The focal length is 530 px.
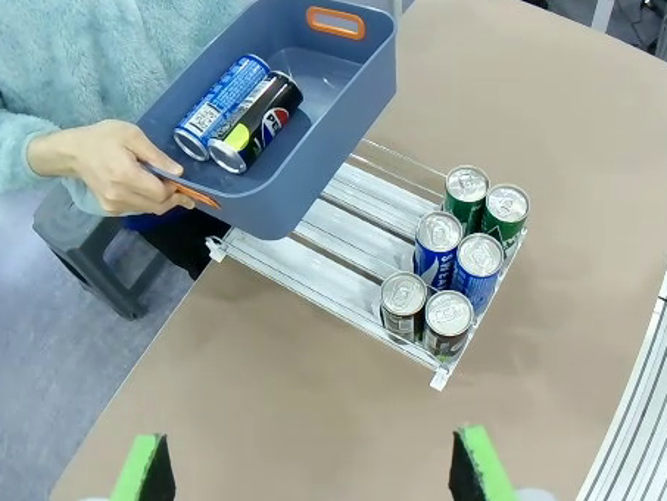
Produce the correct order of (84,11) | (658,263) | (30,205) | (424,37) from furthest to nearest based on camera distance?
(30,205) → (424,37) → (658,263) → (84,11)

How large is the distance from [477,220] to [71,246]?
1206 mm

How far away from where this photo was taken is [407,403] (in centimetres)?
63.8

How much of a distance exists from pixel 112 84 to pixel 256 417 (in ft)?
1.52

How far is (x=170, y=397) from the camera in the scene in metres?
0.68

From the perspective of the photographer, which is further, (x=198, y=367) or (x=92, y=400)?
(x=92, y=400)

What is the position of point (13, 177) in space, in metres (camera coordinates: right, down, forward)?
(-0.352, -0.085, 0.508)

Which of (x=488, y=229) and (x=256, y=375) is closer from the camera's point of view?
(x=488, y=229)

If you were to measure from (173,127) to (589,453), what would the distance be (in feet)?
2.10

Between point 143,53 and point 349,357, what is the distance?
1.543 ft

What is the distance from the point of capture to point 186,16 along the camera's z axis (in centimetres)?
63.9

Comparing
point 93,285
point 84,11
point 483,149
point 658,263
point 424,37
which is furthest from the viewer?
point 93,285

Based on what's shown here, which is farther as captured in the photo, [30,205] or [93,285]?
[30,205]

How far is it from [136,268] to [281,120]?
1.41m

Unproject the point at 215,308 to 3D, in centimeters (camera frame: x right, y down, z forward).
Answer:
(-16.5, 8.1, 72.6)

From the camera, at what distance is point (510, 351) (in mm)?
651

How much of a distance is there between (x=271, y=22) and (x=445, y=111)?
1.112ft

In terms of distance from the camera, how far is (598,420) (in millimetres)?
594

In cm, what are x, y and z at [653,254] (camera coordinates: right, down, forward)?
(47.1, 0.1, 68.2)

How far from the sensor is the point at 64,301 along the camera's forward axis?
1.81 meters

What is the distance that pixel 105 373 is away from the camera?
1.66 metres

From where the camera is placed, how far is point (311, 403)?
25.69 inches

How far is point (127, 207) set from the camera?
0.50m
